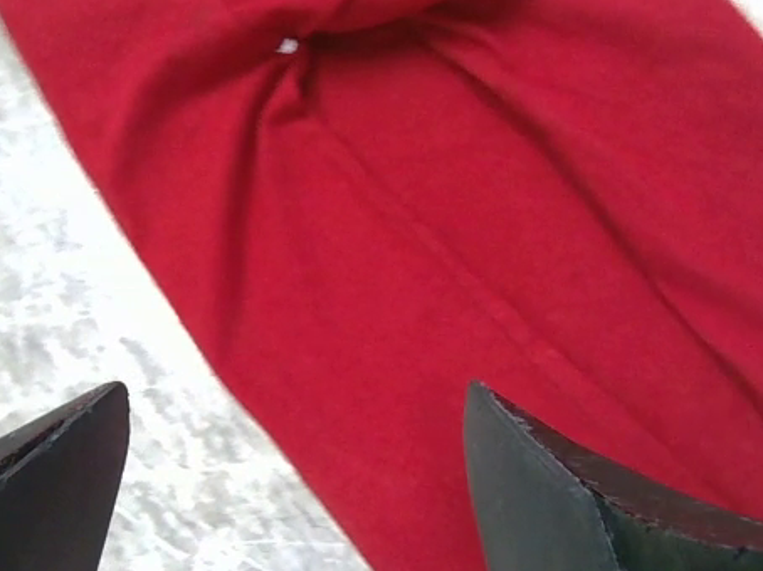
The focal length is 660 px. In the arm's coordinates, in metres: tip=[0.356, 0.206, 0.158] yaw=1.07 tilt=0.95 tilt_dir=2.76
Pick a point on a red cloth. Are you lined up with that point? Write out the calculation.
Red cloth: at (439, 222)
Going straight down, the gripper lands at: (362, 382)
Error right in the picture ~ 0.033 m
Error up in the picture ~ 0.068 m
Picture right, in the arm's axes = (cos(yaw), sin(yaw)) = (cos(1.07), sin(1.07)) = (0.480, 0.877)
Picture up, in the arm's axes = (-sin(yaw), cos(yaw)) = (-0.877, 0.480)
Move = error right * picture right + error up * picture up = 0.033 * (0.480, 0.877) + 0.068 * (-0.877, 0.480) = (-0.044, 0.062) m
New position = tip + move = (0.356, 0.206) + (-0.044, 0.062) = (0.312, 0.268) m
Length of the move = sqrt((-0.044)**2 + 0.062**2) = 0.076 m
Lined up (within 0.02 m)? 0.076 >= 0.02, so no
